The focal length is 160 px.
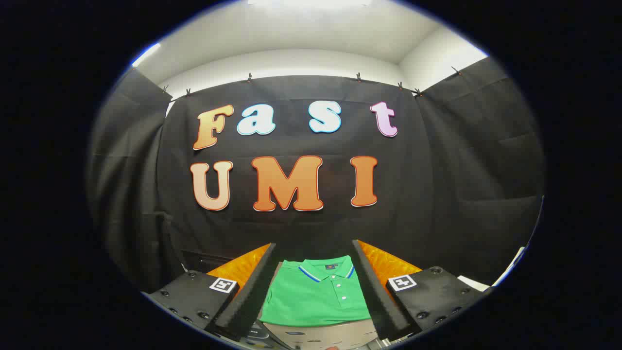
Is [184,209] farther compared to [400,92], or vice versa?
[400,92]

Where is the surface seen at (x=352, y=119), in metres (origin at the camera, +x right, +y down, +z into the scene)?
(0.230, -0.417, 0.892)

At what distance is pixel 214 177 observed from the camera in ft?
2.479

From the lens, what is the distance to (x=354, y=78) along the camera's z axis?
3.034 feet

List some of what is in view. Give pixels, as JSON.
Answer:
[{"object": "orange quilted cloth", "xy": [388, 264]}, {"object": "folded green polo shirt", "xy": [316, 296]}]

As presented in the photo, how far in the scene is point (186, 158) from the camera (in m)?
0.727

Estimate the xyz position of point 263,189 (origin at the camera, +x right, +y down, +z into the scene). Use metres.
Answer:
(-0.273, 0.072, 0.793)

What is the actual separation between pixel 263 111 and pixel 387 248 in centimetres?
127.3

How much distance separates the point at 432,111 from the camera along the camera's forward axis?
848 millimetres

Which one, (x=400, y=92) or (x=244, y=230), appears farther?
(x=400, y=92)

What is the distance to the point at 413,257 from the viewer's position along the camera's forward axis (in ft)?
2.891

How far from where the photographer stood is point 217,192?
29.74 inches

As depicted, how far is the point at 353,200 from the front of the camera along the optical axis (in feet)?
2.807

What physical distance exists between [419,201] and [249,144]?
1.160 m

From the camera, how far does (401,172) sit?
2.947ft

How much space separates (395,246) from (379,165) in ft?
2.126

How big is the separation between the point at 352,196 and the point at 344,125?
0.485 metres
